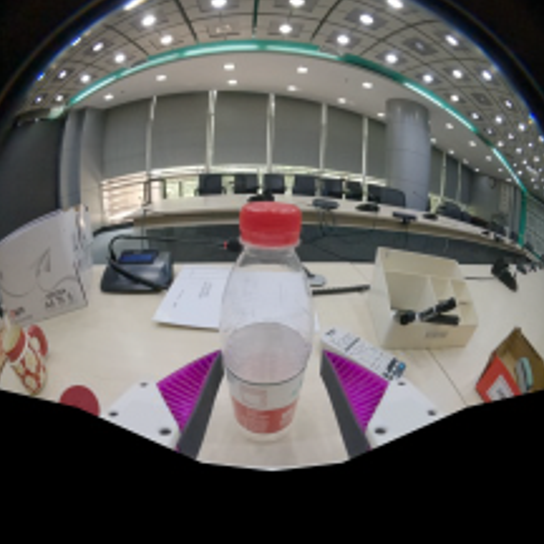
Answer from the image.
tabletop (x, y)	368,313
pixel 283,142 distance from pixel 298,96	1.4 m.
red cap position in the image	270,230
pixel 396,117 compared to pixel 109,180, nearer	Pixel 396,117.
